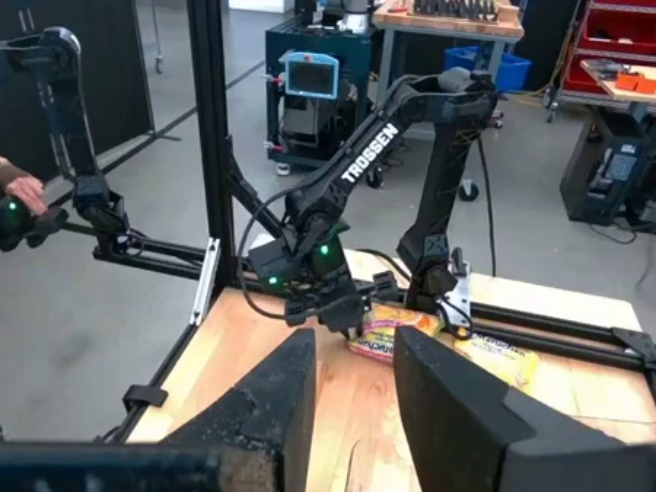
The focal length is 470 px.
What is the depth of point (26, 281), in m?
2.069
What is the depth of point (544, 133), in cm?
384.4
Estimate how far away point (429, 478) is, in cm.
8.3
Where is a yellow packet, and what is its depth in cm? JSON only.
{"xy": [506, 361], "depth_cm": 71.9}
